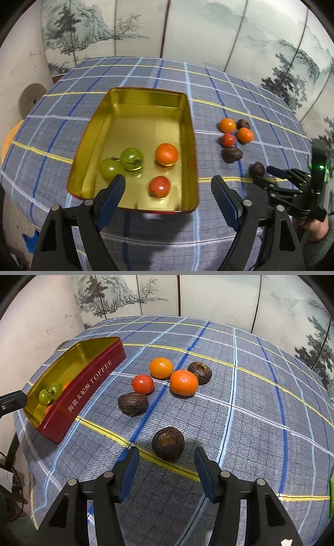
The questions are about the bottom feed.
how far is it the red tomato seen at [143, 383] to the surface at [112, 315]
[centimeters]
Roughly 145.0cm in a straight line.
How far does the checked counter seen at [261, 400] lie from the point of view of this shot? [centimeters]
I'd estimate 17.3cm.
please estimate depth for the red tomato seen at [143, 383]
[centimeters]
Close to 16.9cm.
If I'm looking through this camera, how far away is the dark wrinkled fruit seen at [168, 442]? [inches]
Roughly 4.8in.
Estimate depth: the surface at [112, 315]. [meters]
The depth is 0.982m.
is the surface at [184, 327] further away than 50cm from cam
No.
